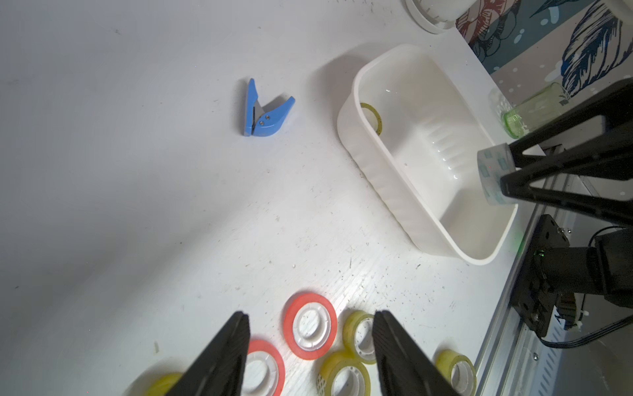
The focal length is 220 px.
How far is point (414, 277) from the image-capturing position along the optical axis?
0.928 feet

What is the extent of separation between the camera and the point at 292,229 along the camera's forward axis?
23.9cm

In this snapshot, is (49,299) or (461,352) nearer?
(49,299)

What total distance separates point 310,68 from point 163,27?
0.554ft

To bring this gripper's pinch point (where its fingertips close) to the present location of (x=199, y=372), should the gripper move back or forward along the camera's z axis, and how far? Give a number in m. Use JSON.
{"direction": "back", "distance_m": 0.032}

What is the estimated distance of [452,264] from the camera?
1.019 ft

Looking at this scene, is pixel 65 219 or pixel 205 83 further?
pixel 205 83

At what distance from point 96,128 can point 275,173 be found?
0.529 ft

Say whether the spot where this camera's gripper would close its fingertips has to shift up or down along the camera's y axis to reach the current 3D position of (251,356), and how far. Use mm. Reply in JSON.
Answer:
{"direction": "down", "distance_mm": 84}

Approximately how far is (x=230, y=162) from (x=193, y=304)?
128 millimetres

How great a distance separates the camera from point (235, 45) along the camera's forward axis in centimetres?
26.6

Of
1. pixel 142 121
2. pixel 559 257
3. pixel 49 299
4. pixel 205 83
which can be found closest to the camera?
pixel 49 299

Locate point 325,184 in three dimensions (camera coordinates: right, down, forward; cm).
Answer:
(1.5, -1.0, 26.6)

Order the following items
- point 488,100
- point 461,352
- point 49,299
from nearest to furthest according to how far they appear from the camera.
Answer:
point 49,299 → point 461,352 → point 488,100

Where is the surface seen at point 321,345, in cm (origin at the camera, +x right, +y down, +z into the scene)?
(0.9, 13.9, 21.8)

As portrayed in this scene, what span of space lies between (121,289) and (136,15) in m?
0.25

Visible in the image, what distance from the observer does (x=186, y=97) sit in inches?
9.08

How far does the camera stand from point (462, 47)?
45.4 cm

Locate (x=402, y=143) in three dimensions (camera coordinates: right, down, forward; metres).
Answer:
(0.131, -0.069, 0.325)

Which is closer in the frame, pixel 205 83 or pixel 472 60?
pixel 205 83

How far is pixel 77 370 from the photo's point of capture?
0.16m

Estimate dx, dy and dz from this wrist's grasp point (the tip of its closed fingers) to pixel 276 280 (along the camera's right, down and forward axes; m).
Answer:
(-0.036, 0.031, 0.126)

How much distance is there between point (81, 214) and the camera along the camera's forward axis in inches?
7.05

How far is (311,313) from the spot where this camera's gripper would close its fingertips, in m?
0.15

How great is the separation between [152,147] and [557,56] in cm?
71.9

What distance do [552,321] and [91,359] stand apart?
581 millimetres

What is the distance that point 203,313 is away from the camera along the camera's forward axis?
0.19m
